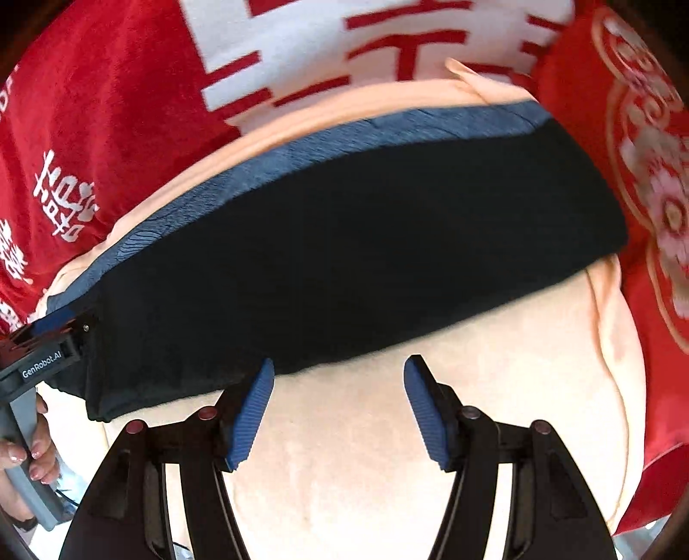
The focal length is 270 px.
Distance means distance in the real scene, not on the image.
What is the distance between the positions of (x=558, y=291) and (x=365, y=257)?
135mm

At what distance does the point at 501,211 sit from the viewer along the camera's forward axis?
149 millimetres

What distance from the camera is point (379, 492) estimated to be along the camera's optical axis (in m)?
0.137

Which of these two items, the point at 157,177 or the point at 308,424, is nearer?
the point at 308,424

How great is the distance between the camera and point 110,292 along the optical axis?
0.240m

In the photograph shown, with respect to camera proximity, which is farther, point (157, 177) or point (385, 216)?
point (157, 177)

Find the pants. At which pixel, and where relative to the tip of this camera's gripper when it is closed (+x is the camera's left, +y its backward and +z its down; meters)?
(366, 241), offset (-0.017, -0.037, -0.070)

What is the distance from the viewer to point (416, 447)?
0.453 ft

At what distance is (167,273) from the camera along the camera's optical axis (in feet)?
0.676

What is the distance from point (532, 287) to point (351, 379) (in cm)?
13.0

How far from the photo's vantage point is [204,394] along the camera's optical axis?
0.178m

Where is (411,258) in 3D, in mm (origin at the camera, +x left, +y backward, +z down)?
(-45, -158, -22)

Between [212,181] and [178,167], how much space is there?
85mm

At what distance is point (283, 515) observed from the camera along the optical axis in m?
0.147

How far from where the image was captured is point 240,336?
174 mm

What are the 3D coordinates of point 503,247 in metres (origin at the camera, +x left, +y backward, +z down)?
(-0.106, -0.145, -0.031)

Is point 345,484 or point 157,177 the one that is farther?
point 157,177

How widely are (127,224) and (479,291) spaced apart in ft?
1.305
